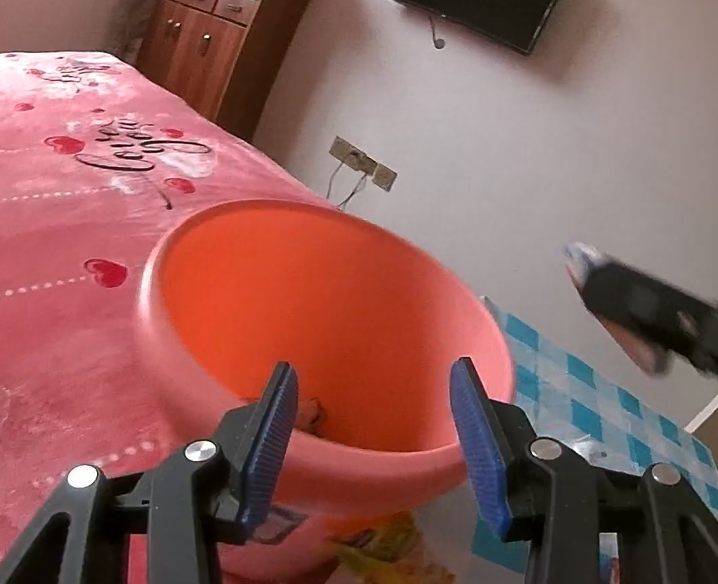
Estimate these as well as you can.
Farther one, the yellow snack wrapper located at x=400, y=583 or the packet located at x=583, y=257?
yellow snack wrapper
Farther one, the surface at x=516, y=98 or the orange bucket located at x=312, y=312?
surface at x=516, y=98
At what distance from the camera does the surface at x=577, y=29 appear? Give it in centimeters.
115.1
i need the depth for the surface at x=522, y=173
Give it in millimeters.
1451
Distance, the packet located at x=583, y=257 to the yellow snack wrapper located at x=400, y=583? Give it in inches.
7.7
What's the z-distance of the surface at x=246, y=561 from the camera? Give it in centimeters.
24.5
